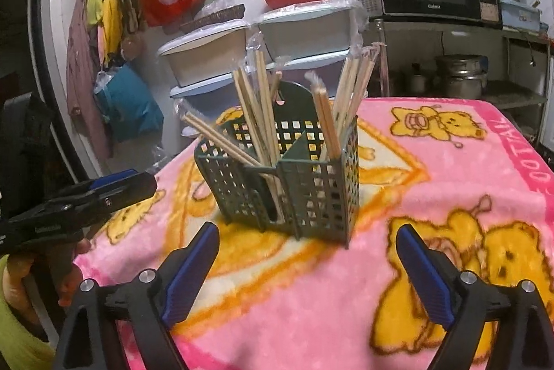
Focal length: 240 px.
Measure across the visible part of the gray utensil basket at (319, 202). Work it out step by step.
Real span ≈ 17.5 cm
Edge pixels: (265, 229), (297, 84)
Apparent span = sqrt((297 - 265)^2 + (229 - 84)^2) = 148 px
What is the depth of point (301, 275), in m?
0.23
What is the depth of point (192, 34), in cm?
65.4
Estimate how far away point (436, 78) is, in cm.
93.7
